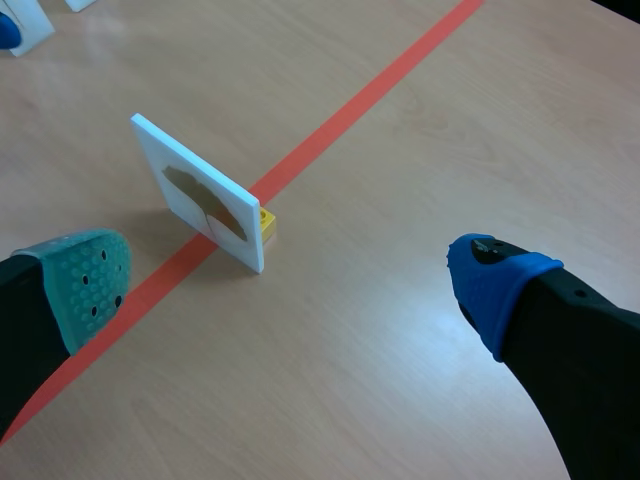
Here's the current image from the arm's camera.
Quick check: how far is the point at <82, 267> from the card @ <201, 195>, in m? About 0.155m apart.
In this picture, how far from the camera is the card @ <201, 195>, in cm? 24.0cm from the camera.
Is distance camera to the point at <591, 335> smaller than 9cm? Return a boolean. true
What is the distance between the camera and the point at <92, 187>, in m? It's about 0.318m away.
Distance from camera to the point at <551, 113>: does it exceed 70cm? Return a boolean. false
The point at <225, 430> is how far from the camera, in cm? The point at <225, 430> sits about 24.9cm away.
